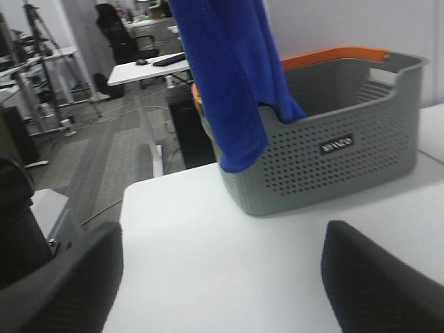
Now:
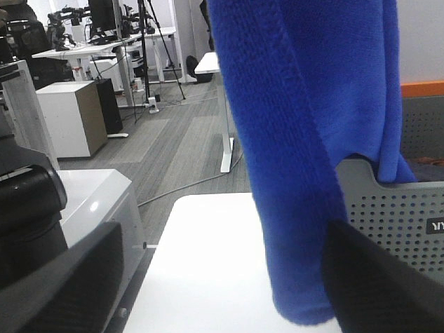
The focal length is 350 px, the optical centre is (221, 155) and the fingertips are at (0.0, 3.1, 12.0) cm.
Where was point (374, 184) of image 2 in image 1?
[278, 123]
